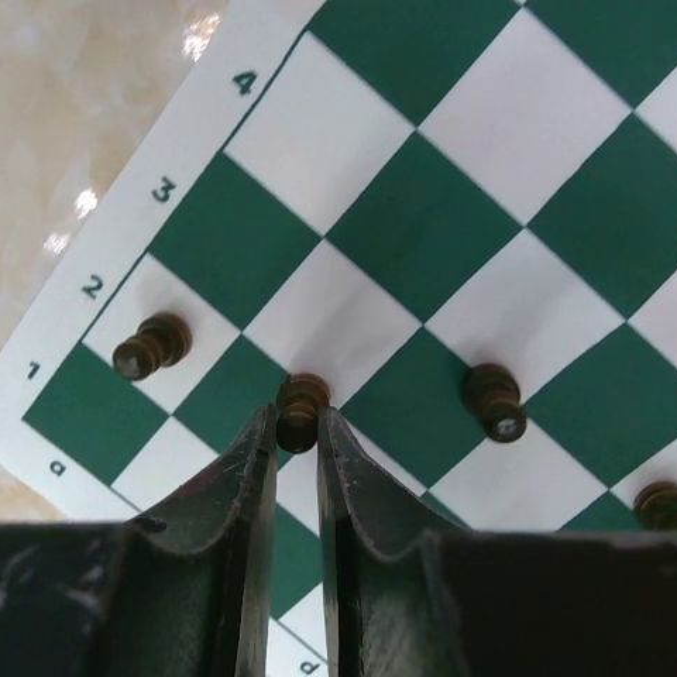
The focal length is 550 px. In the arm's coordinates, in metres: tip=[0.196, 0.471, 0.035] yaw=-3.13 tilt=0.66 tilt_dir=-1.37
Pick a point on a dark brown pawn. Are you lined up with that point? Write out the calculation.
Dark brown pawn: pixel (303, 398)
Spot straight below the gripper: (299, 417)
Gap right in the picture: about 0.000 m
Gap up in the picture: about 0.002 m
Picture right, in the arm's axes = (cos(yaw), sin(yaw)) = (cos(-3.13), sin(-3.13)) = (-1.000, -0.012)
Picture up, in the arm's axes = (-sin(yaw), cos(yaw)) = (0.012, -1.000)
Move = gap right * picture right + gap up * picture up = 0.000 * (-1.000, -0.012) + 0.002 * (0.012, -1.000) = (0.000, -0.002) m
New position = tip + move = (0.196, 0.471) + (0.000, -0.002) = (0.196, 0.469) m
Length of the move = sqrt(0.000^2 + (-0.002)^2) = 0.002 m
Lined up (within 0.02 m)? 0.002 < 0.02, so yes
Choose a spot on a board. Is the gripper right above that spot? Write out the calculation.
Board: pixel (426, 226)
Spot straight below the gripper: (299, 417)
Gap right in the picture: about 0.032 m
Gap up in the picture: about 0.051 m
Picture right, in the arm's axes = (cos(yaw), sin(yaw)) = (cos(-3.13), sin(-3.13)) = (-1.000, -0.012)
Picture up, in the arm's axes = (-sin(yaw), cos(yaw)) = (0.012, -1.000)
Move = gap right * picture right + gap up * picture up = 0.032 * (-1.000, -0.012) + 0.051 * (0.012, -1.000) = (-0.031, -0.051) m
New position = tip + move = (0.196, 0.471) + (-0.031, -0.051) = (0.165, 0.420) m
Length of the move = sqrt((-0.031)^2 + (-0.051)^2) = 0.060 m
Lined up (within 0.02 m)? 0.060 >= 0.02, so no
